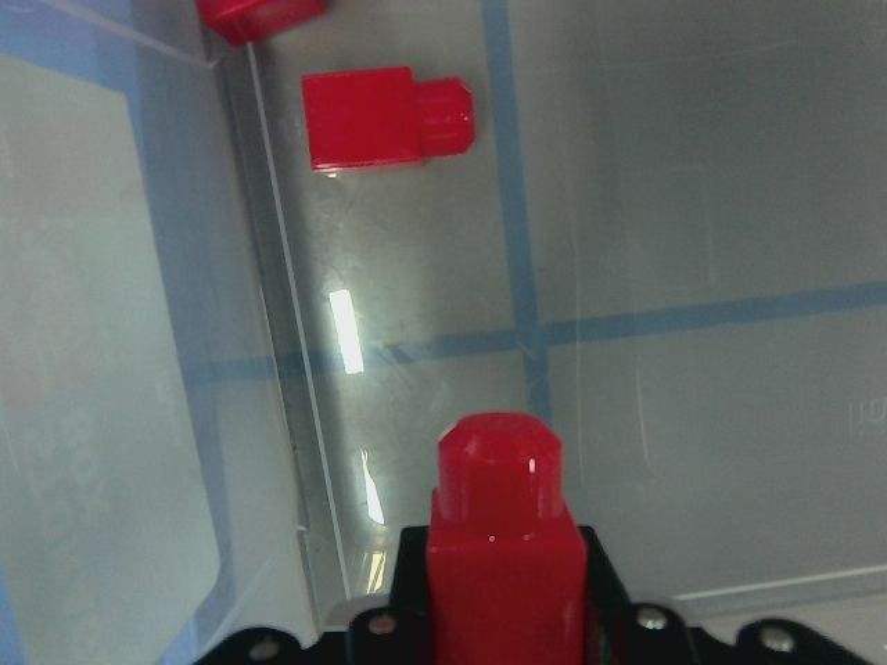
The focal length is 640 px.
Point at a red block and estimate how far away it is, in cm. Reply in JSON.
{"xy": [377, 118], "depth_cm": 21.6}
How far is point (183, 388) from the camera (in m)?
0.20
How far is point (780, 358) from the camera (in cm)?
26.6
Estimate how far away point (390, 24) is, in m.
0.24
